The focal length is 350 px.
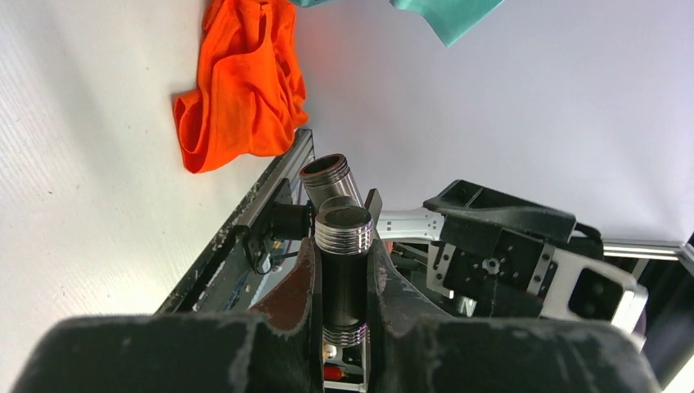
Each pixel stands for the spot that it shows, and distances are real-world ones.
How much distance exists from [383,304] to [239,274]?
0.48 meters

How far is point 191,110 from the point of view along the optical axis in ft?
1.24

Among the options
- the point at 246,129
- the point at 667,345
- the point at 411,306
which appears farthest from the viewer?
the point at 667,345

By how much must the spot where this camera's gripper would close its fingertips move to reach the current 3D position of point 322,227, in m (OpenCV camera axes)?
(-0.008, -0.009, -0.032)

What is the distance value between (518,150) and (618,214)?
0.31 meters

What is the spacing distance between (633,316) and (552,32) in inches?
23.13

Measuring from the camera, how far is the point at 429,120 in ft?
2.60

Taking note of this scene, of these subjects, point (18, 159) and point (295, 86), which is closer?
point (18, 159)

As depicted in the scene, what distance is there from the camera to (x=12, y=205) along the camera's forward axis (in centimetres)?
21.7

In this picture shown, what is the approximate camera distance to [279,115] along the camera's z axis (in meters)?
0.53

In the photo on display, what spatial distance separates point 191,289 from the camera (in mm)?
424

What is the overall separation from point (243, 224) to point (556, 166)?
0.70 meters

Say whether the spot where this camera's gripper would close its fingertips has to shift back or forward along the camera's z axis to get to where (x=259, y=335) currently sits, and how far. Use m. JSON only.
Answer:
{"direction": "back", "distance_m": 0.112}

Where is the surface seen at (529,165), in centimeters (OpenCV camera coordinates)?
(41.0, -7.4, 81.3)

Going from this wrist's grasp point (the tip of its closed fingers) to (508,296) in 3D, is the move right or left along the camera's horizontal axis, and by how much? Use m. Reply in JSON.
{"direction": "right", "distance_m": 0.138}

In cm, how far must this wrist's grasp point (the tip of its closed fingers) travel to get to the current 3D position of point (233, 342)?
11.7

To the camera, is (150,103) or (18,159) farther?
(150,103)

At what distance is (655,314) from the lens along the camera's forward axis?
2.52 metres

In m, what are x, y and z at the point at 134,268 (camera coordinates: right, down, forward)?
(-0.198, 0.065, 0.319)

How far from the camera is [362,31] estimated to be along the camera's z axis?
710 mm

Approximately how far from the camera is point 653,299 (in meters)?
2.55

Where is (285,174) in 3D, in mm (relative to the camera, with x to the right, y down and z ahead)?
(-129, -44, 680)

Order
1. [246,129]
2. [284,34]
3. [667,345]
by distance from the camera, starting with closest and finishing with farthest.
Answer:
1. [246,129]
2. [284,34]
3. [667,345]

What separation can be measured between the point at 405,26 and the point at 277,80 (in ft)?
1.08

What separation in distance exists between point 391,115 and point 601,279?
1.927 feet

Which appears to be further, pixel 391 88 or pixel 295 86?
pixel 391 88

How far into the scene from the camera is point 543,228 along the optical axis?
276 millimetres
